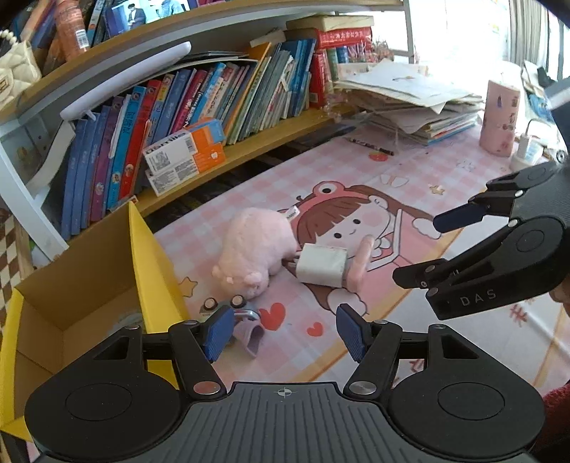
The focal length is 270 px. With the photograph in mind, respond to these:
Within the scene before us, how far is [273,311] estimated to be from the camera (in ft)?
0.93

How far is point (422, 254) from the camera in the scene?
0.967 feet

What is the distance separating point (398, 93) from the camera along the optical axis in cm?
36.9

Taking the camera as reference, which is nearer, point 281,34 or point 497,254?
point 497,254

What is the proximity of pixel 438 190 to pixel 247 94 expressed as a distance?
40.2 cm

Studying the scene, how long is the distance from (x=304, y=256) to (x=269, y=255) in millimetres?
41

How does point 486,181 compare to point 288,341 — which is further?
point 486,181

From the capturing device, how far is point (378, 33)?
54.1 cm

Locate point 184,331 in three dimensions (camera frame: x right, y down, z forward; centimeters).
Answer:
(-3.9, 3.3, 9.5)

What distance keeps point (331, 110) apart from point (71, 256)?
0.56 m

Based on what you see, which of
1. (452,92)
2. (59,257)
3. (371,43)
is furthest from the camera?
(371,43)

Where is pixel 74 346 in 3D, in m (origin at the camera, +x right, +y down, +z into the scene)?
(-0.313, 0.149, 0.280)

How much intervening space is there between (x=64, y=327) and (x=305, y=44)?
0.72m

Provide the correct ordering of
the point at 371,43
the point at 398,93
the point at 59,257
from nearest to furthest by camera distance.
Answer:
the point at 59,257, the point at 398,93, the point at 371,43

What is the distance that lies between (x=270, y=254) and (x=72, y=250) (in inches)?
10.07

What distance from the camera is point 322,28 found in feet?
1.49

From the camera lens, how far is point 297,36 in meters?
0.52

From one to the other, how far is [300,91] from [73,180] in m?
0.51

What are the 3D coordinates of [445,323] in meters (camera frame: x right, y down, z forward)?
(0.164, 0.080, 0.230)

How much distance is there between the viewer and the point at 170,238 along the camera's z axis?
40.3 cm

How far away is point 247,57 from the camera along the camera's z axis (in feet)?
1.54

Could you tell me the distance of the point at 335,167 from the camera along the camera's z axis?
0.46 metres

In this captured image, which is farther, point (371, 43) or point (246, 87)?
point (371, 43)
